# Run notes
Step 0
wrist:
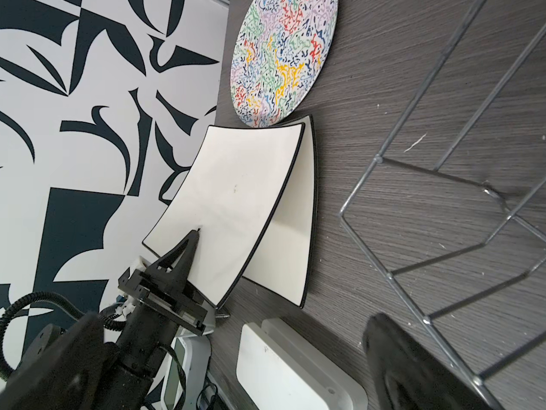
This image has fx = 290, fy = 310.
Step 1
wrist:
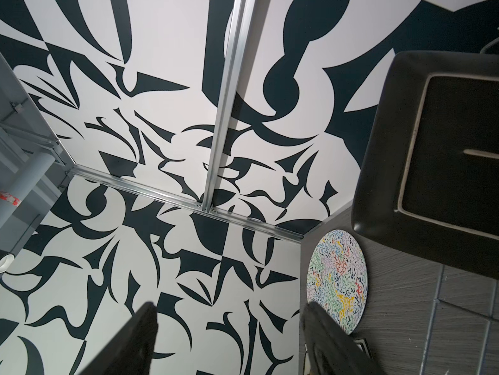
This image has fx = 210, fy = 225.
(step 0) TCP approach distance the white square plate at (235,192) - 27.4 centimetres
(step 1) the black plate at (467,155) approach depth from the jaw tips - 12.7 centimetres
